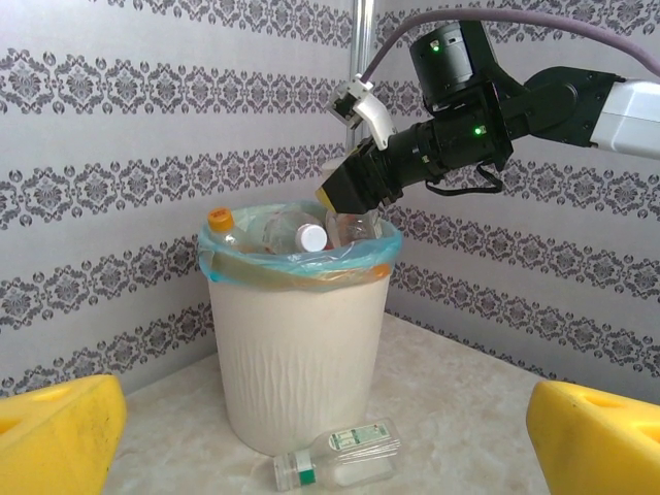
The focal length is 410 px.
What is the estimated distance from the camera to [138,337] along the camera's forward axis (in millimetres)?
667

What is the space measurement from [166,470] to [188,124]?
505 millimetres

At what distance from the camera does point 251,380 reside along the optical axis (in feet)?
1.67

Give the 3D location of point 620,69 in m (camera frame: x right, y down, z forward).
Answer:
(0.457, -0.279, 0.617)

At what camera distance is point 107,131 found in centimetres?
55.6

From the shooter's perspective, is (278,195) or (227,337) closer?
(227,337)

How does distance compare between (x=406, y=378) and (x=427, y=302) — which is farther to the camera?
(x=427, y=302)

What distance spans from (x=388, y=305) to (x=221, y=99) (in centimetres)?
62.5

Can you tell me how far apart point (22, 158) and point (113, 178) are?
0.366 ft

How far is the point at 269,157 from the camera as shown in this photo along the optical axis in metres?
0.79

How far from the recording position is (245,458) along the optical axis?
552mm

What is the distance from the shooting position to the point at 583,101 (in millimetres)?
331

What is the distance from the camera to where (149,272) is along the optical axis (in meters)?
0.66

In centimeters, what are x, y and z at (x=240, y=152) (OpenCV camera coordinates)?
(-14.9, -17.9, 73.6)

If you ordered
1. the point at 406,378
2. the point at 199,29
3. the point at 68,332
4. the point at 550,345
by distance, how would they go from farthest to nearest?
the point at 550,345, the point at 406,378, the point at 199,29, the point at 68,332

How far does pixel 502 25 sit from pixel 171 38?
556mm

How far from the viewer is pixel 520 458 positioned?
1.851 ft

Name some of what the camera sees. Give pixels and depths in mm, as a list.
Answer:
- bin [299,351]: 476 mm
